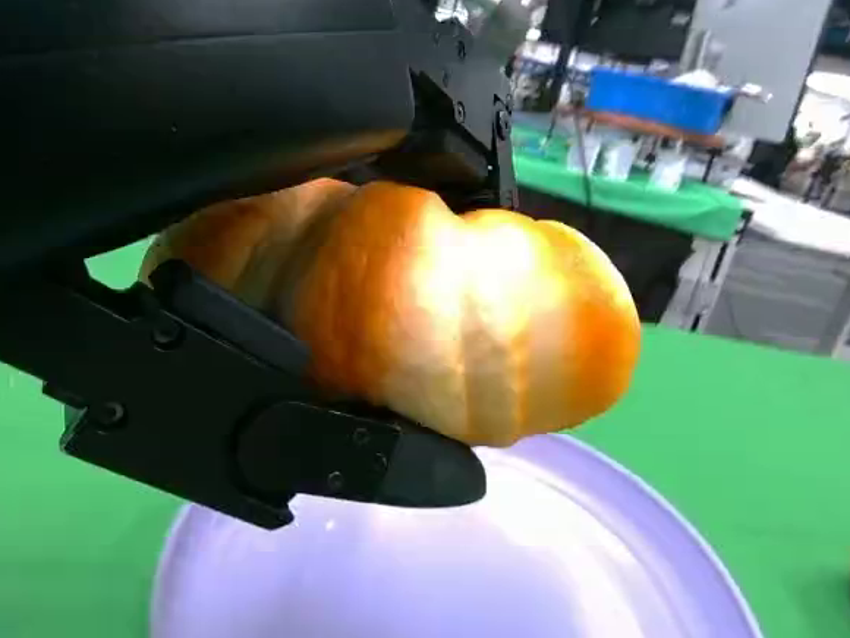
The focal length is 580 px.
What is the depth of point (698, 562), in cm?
22.2
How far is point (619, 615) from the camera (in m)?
0.206
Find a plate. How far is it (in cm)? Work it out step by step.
Pixel: (572, 556)
Edges: (167, 540), (702, 540)
Size in the image = 702 - 167 = 535 px
Physical size ≈ 19.8 cm
Depth = focal length * physical size / size in the image = 580 * 19.8 / 535 = 21.5 cm
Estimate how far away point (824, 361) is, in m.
0.532
